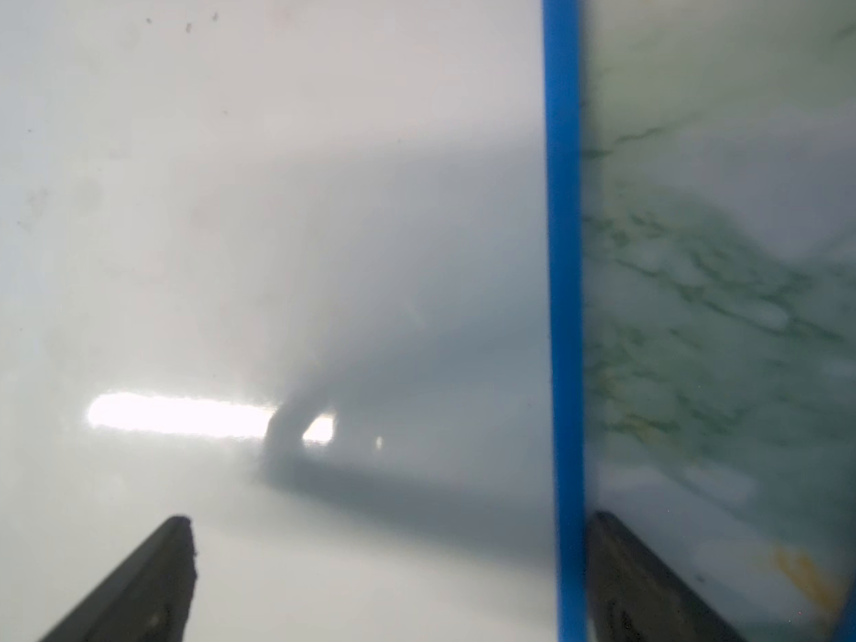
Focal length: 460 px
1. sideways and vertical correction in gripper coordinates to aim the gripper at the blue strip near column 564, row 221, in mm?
Move the gripper 37 millimetres to the right and 57 millimetres up.
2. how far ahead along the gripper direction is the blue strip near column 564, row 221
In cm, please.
Roughly 2.3 centimetres ahead of the tips.
